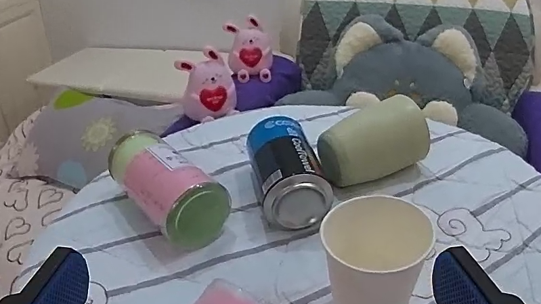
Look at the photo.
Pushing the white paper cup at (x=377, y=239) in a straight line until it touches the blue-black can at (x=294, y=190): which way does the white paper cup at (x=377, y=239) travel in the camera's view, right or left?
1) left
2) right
1
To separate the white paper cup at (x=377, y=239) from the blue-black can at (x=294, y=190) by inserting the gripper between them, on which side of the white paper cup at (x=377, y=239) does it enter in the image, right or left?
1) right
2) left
2
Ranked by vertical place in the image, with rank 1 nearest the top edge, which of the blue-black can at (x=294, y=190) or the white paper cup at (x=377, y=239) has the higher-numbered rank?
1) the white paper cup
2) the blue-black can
1
